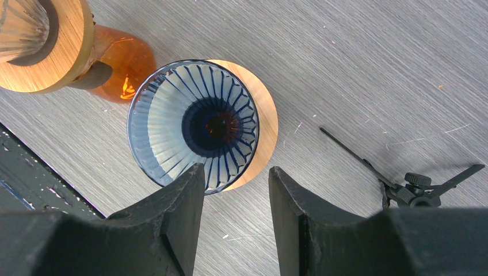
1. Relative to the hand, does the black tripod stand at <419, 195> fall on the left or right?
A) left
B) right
B
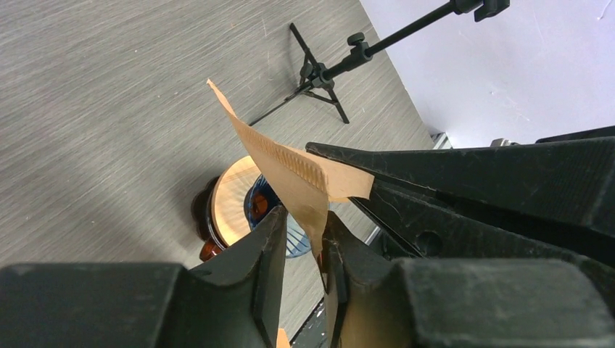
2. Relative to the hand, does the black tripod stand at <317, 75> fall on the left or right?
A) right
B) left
A
